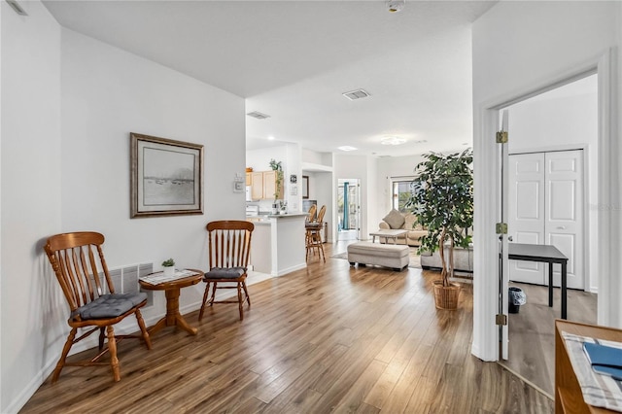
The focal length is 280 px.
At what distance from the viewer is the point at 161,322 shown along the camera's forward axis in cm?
279

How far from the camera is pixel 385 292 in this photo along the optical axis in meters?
4.05

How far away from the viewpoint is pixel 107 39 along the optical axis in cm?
258

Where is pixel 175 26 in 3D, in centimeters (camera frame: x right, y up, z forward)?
(-116, 154, 241)

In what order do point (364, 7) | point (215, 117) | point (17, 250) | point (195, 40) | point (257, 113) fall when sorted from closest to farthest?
point (17, 250) → point (364, 7) → point (195, 40) → point (215, 117) → point (257, 113)

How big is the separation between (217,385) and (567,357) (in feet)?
6.54

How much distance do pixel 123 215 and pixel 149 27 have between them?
1.71 m

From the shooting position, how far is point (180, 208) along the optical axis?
3238mm

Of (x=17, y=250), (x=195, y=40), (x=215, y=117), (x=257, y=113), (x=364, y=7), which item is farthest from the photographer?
(x=257, y=113)

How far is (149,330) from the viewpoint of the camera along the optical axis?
279 centimetres

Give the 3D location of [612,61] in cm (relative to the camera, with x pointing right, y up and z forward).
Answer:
(147, 71, 137)

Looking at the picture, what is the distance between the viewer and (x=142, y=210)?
2.89 metres

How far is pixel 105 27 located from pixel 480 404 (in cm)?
399

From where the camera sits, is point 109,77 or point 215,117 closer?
point 109,77

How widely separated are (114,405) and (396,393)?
1.82m

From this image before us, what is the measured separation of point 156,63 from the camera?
3033 millimetres

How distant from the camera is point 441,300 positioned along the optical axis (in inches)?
133

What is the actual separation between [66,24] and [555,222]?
610cm

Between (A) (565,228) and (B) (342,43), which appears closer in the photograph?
(B) (342,43)

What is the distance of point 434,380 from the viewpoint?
79.7 inches

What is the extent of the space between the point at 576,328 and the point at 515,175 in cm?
398

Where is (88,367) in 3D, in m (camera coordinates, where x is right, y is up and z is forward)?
(-1.75, -1.27, 2.23)

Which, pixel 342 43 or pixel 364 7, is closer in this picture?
pixel 364 7
